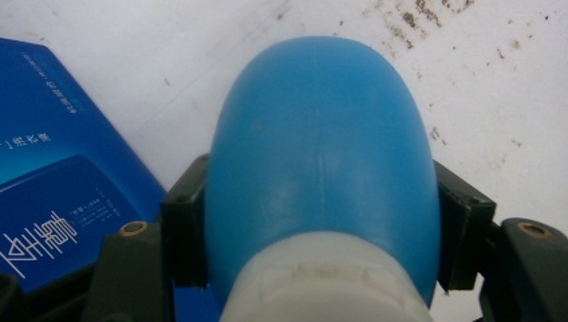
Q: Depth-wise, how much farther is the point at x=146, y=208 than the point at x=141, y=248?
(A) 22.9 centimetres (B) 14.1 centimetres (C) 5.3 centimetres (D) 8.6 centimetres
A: B
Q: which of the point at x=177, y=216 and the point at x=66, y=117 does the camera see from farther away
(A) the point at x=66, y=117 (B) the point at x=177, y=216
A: A
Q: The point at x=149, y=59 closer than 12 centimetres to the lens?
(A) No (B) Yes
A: A
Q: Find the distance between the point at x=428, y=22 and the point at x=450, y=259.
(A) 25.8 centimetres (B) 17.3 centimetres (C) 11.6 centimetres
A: B
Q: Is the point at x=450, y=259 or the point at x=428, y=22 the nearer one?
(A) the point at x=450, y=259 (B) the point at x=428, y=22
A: A
